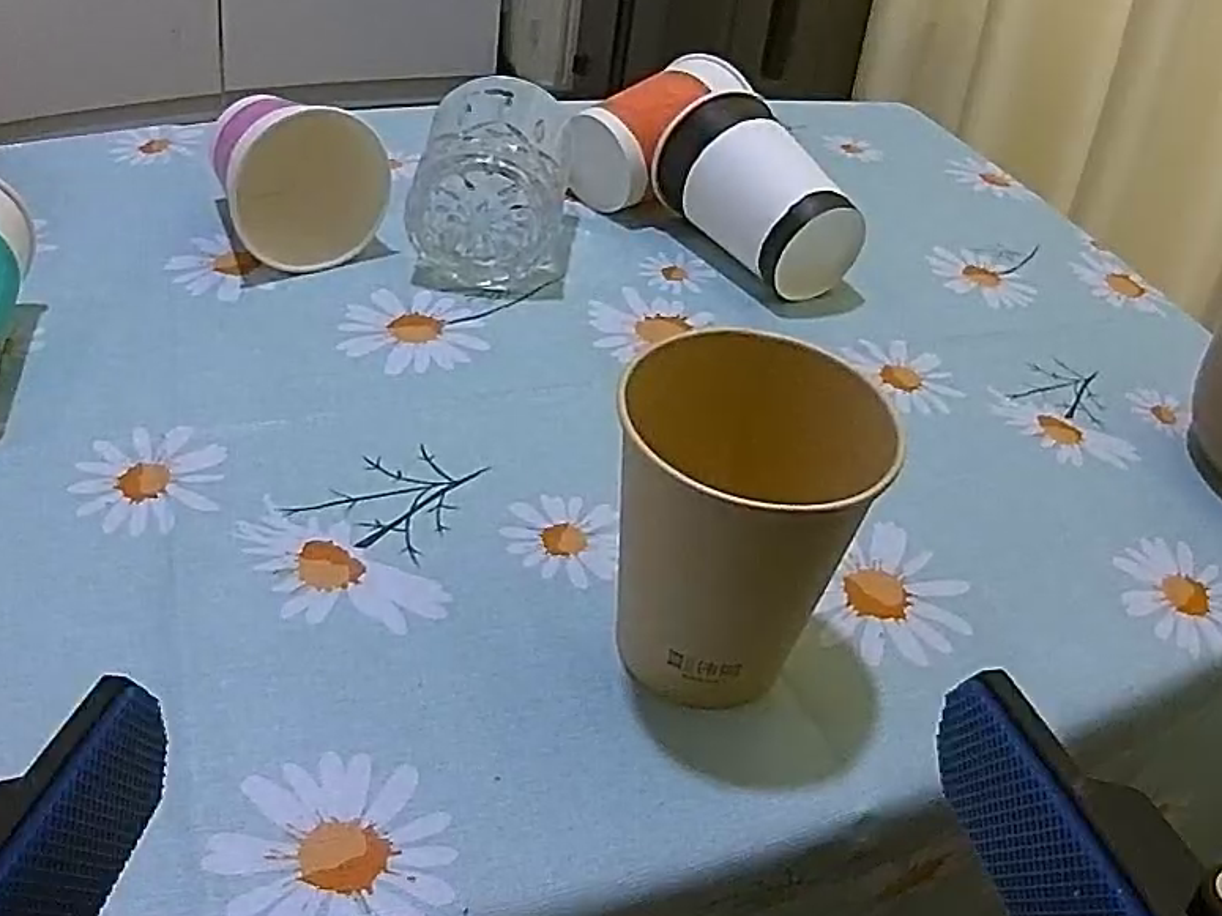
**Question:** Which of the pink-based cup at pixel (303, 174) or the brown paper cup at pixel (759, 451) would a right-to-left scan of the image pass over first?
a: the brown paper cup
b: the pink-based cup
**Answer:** a

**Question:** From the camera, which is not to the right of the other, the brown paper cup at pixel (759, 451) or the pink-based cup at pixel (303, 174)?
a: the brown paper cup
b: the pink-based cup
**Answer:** b

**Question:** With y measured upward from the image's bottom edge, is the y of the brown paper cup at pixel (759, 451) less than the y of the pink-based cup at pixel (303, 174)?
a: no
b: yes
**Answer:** b

